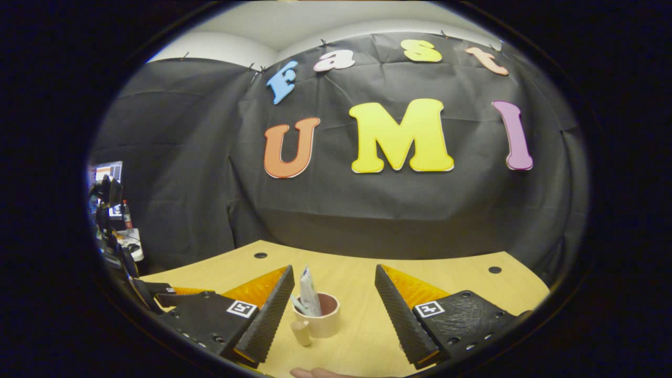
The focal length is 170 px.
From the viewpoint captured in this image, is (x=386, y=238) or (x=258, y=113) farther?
(x=258, y=113)

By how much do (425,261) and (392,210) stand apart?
0.235 meters

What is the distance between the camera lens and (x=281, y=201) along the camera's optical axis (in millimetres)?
688

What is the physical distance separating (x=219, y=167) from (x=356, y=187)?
76.7 centimetres

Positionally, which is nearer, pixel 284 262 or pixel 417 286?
pixel 417 286

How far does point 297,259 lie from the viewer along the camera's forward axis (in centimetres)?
53.2

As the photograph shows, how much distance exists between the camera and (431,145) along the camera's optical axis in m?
0.460

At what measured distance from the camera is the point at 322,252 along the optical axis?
1.997ft

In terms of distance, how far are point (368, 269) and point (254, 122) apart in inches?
38.85

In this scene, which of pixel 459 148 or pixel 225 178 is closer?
pixel 459 148

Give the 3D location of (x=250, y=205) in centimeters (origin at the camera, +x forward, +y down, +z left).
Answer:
(77.5, 7.2, 44.4)

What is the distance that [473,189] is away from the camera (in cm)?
39.1

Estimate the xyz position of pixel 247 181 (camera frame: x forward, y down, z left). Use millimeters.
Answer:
(768, -65, 456)

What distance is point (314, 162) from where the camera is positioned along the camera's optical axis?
25.15 inches

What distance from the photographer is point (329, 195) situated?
604 millimetres

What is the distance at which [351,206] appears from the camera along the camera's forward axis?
572 mm

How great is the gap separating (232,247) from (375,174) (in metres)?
0.914
